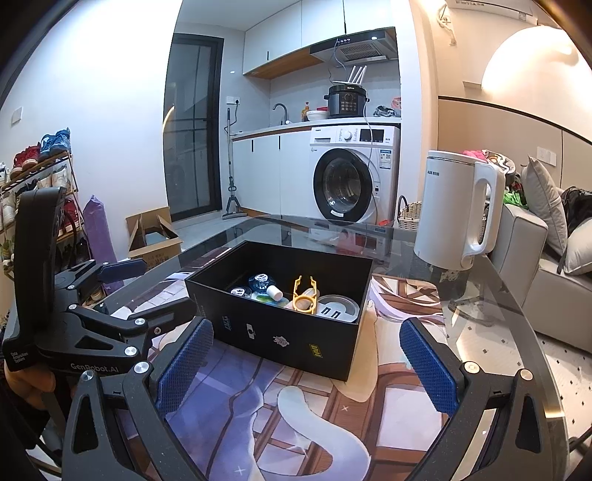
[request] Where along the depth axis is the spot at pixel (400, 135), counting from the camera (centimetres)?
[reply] Approximately 107.3 cm.
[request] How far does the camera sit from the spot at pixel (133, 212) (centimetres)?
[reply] 115.4 cm or so.
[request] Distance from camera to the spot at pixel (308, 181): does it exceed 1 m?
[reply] Yep
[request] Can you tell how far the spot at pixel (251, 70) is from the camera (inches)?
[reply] Looks like 71.2 in.
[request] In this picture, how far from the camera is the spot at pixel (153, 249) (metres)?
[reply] The spot at pixel (153, 249) sits about 1.017 m away.
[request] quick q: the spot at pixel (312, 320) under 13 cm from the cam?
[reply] Nope
